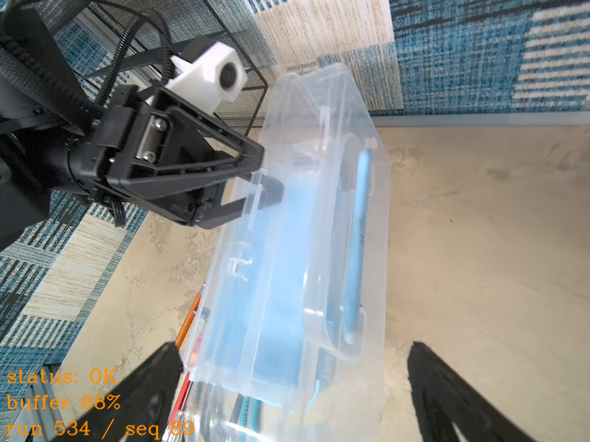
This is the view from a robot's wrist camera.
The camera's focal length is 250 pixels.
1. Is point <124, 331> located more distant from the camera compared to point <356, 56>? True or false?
True.
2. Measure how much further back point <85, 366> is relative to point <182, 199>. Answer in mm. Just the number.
351
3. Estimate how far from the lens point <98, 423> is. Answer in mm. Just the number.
60
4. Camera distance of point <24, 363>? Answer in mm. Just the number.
595
